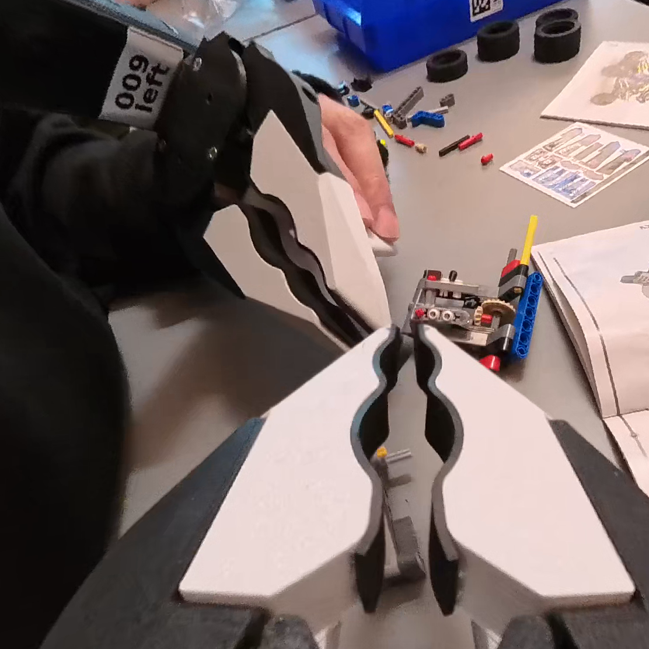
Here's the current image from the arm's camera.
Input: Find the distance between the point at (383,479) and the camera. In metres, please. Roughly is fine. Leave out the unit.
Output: 0.22
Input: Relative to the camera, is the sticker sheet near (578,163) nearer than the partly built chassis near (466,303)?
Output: no
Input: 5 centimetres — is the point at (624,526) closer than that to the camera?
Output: no
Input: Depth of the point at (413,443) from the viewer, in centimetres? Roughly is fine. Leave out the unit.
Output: 23
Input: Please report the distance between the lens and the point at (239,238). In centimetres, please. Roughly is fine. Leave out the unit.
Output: 21
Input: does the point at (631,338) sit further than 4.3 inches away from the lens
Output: yes
